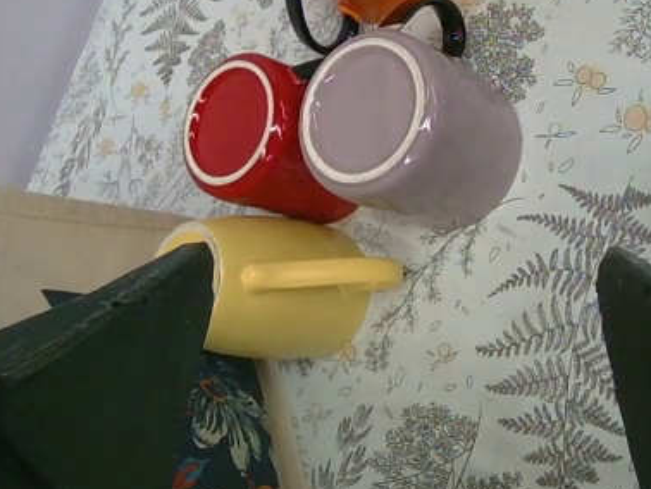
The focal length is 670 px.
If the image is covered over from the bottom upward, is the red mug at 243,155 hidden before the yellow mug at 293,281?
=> no
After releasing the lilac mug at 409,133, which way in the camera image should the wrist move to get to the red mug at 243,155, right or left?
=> left
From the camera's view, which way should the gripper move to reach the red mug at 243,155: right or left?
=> left
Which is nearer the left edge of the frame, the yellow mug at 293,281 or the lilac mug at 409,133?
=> the yellow mug
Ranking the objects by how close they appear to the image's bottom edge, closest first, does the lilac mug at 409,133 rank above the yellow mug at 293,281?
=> no
